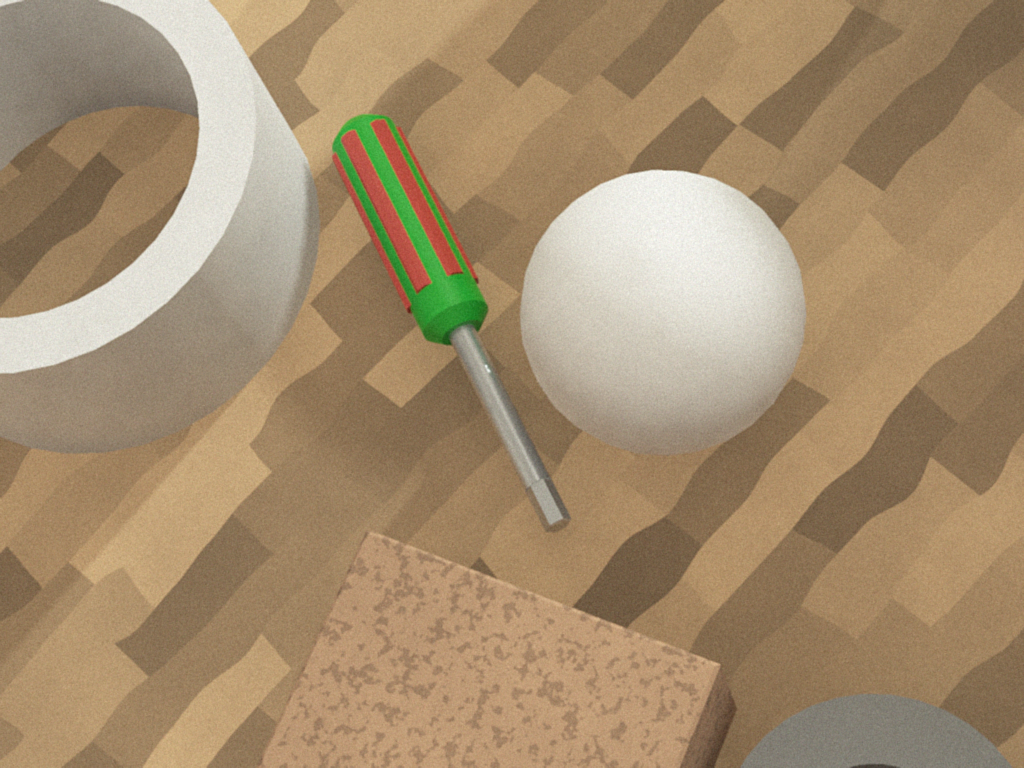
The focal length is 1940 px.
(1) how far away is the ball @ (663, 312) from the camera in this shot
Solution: 35.9 cm.
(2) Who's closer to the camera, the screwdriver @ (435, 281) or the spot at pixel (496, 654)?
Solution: The spot at pixel (496, 654).
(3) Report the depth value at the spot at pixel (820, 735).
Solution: 36.1 cm.
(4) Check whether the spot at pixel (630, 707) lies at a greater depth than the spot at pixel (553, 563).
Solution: No.
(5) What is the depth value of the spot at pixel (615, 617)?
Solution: 39.6 cm.
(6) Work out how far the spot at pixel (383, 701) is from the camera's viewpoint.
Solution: 35.8 cm.
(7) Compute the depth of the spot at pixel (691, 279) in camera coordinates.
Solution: 36.0 cm.
